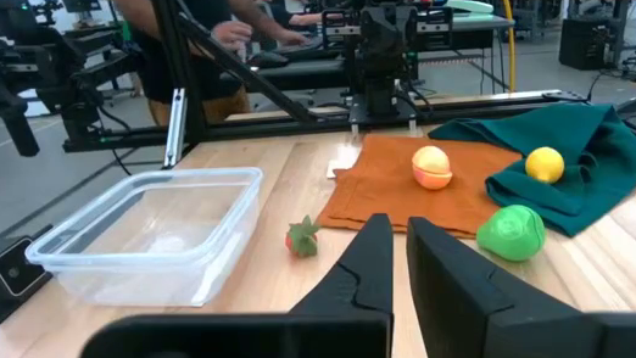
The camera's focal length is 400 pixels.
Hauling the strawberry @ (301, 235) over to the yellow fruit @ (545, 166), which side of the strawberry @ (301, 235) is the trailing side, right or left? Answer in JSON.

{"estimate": "left"}

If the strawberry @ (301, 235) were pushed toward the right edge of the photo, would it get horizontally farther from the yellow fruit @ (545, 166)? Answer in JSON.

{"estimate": "no"}

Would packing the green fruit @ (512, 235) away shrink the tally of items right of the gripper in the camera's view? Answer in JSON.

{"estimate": "yes"}

